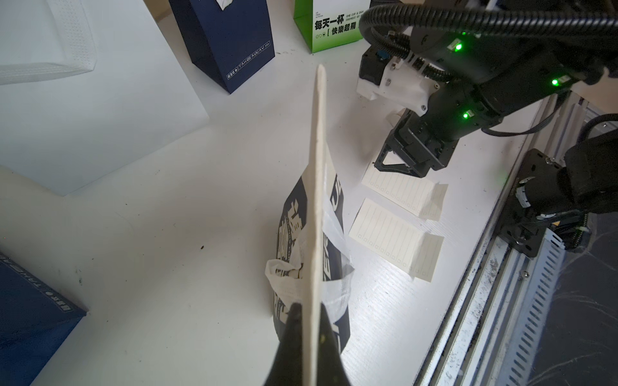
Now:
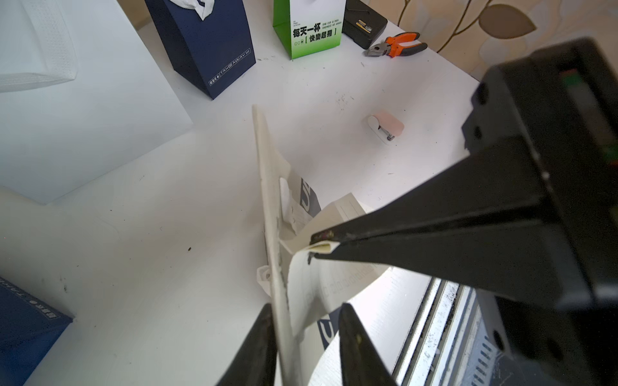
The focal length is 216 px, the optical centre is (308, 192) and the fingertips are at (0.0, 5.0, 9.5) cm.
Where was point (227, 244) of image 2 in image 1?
[239, 244]
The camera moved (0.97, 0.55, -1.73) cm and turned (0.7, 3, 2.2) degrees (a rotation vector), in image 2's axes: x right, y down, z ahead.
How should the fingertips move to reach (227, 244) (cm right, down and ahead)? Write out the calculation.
Match in image 1: (239, 244)
Lens distortion: small
Corrected for the turn = (239, 244) rotated by (-0.7, -3, -2.2) degrees = (228, 251)
Parallax in y = 251 - 244 = 7 px, too small to triangulate
Depth ≈ 32.6 cm
Right of the camera ≈ -12.2 cm
Down from the camera ≈ 7.4 cm
Offset = (right, down, depth) - fingertips = (-12.2, 7.4, 32.6) - (0.0, 5.0, 9.5) = (-12.2, 2.4, 23.1) cm
Would closing now pinch that exact spot? no
